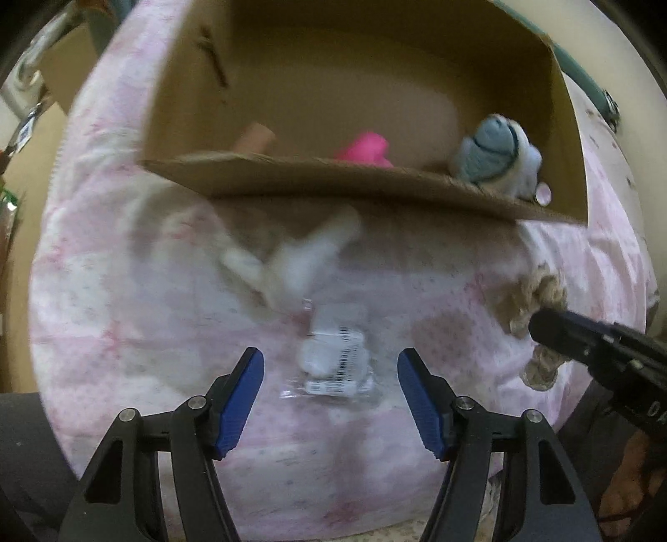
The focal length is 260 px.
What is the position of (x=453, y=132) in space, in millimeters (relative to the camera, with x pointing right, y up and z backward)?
(110, 136, -183)

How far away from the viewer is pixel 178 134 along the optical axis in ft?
0.28

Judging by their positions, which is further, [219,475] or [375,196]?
[375,196]

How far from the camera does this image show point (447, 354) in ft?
0.51

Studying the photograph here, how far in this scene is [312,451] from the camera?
0.379 feet

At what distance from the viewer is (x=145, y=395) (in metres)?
0.11

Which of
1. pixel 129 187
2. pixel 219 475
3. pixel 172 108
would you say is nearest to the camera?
pixel 172 108

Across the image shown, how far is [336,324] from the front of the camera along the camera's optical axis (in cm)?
14.3

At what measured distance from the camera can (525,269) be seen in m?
0.17

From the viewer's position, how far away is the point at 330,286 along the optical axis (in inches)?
5.85

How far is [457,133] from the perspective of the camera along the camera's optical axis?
18.3 cm

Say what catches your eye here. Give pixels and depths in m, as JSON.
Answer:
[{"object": "white barcode label", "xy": [332, 367], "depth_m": 0.132}]

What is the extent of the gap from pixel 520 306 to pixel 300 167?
0.18 metres

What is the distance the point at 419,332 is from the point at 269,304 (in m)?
0.09

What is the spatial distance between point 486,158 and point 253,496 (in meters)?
0.24

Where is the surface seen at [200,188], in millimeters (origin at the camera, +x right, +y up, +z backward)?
(-69, 51, -118)

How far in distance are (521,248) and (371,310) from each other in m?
0.15
